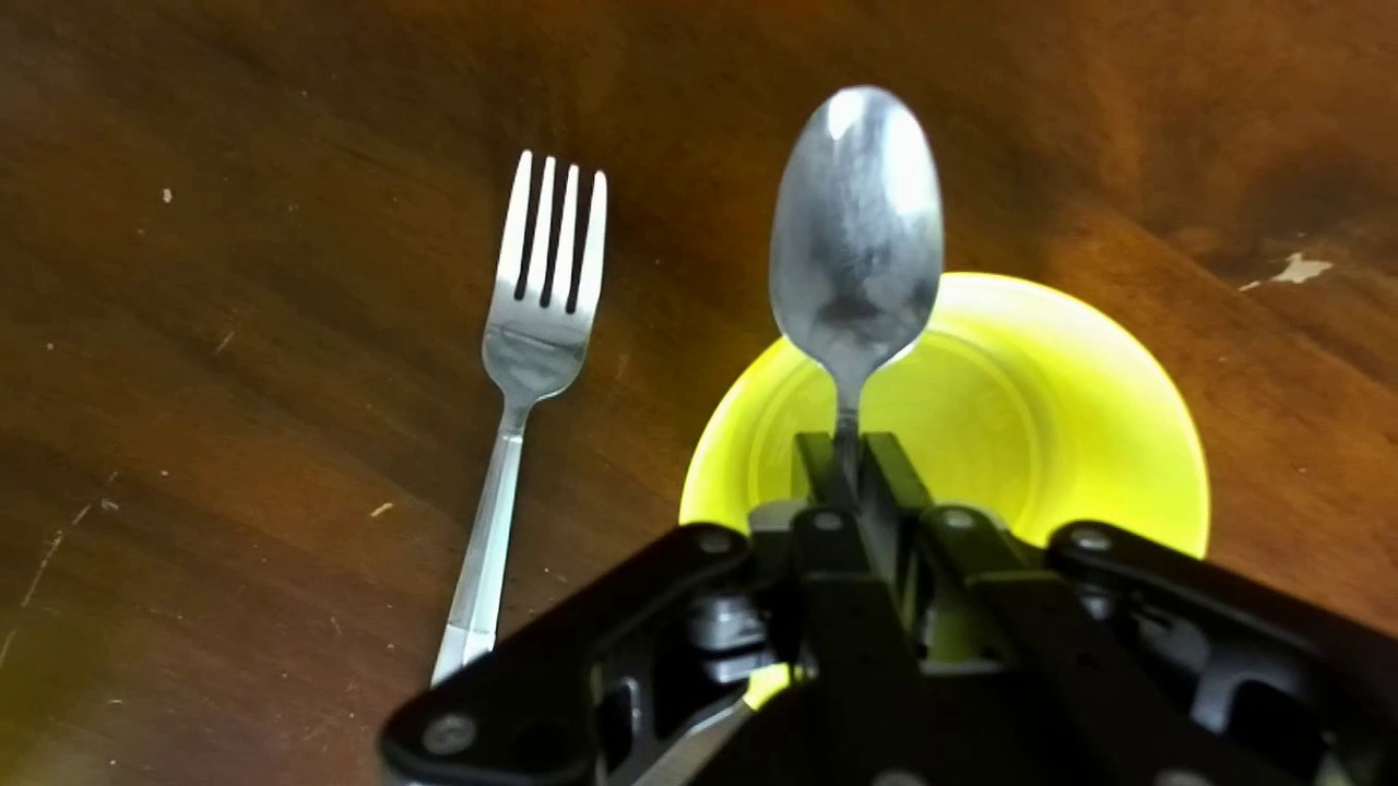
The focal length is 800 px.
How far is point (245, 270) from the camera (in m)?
0.213
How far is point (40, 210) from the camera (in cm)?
20.9
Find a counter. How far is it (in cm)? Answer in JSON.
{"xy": [273, 490], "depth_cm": 22.7}
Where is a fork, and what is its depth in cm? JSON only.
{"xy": [535, 355], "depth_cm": 21.7}
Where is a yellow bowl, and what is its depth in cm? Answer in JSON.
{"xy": [1115, 438], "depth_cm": 20.3}
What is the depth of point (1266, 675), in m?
0.099
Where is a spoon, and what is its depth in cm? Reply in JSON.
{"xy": [857, 235], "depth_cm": 15.1}
